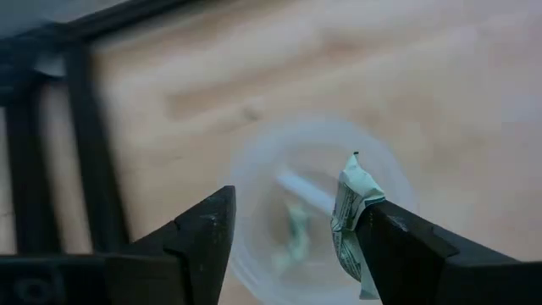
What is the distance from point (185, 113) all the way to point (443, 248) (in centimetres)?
21.2

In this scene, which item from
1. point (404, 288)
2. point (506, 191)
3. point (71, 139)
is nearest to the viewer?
point (404, 288)

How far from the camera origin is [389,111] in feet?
0.714

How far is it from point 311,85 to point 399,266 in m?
0.178

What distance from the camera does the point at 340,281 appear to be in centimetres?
19.3

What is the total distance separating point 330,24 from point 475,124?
0.468 feet

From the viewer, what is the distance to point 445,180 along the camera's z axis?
7.96 inches

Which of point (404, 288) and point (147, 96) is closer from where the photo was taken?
point (404, 288)

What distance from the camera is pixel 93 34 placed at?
0.248 meters

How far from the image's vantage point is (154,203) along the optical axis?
21.7 cm

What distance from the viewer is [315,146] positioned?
21.7cm

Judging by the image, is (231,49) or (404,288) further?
(231,49)

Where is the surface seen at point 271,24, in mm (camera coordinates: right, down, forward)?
(-1, -117, 245)

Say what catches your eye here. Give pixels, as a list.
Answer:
- clear cup (318, 213)

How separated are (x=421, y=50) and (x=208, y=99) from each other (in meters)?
0.183

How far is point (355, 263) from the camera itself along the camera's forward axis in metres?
0.102

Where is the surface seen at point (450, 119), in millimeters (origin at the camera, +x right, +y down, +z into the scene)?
(139, -27, 212)

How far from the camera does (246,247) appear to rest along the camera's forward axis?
203 mm
